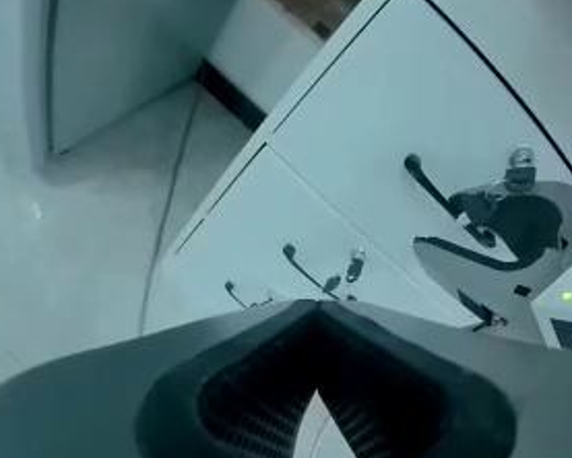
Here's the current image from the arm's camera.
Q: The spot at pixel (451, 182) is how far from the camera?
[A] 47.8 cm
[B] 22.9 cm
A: B
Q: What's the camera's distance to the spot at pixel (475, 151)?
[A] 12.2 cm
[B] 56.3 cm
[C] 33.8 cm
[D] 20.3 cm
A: D
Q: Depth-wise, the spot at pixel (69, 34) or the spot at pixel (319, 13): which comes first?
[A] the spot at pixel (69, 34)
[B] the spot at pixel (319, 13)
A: A
